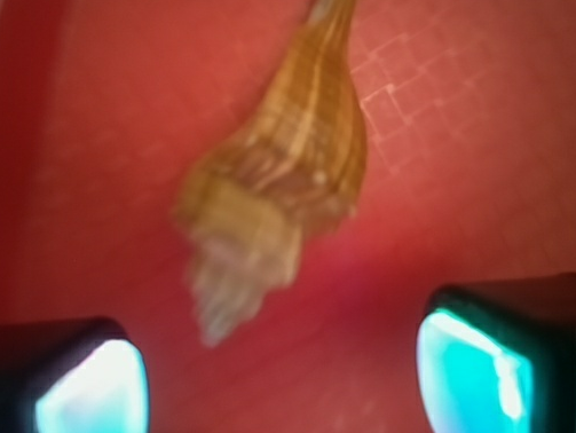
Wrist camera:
Q1. Determine the distance from the surface at (345, 394) to the surface at (136, 252). Tell me briefly.
A1. A string stretched from the surface at (345, 394) to the surface at (136, 252) would measure 6.2 centimeters.

Q2. Distance of the surface at (381, 149) from the lens? Tell me briefly.
A2. In this image, the depth of the surface at (381, 149) is roughly 8.9 centimeters.

Q3. From the viewpoint of this shot, is the surface at (263, 396) under 5 centimeters away?
A3. No

Q4. Estimate how far the surface at (42, 80) lies from the surface at (214, 382) in the physical scene. Tell me briefly.
A4. The distance of the surface at (214, 382) from the surface at (42, 80) is about 8.2 centimeters.

Q5. What is the distance between the camera and the surface at (42, 80)? Tell me briefly.
A5. In camera coordinates, the surface at (42, 80) has a depth of 8.2 centimeters.

